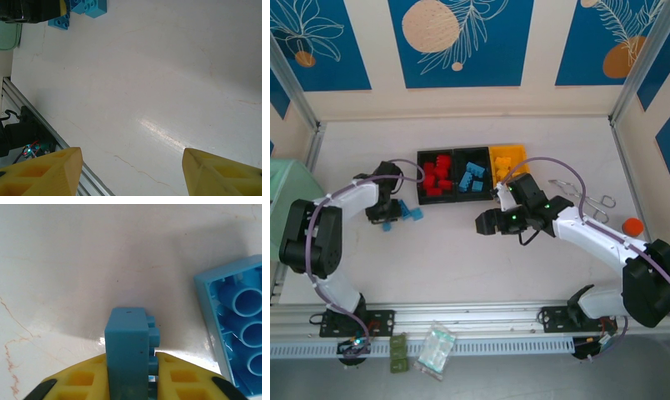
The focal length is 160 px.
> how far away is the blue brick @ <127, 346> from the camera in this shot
7 cm
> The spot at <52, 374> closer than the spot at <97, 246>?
no
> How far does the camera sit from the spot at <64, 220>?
9 cm
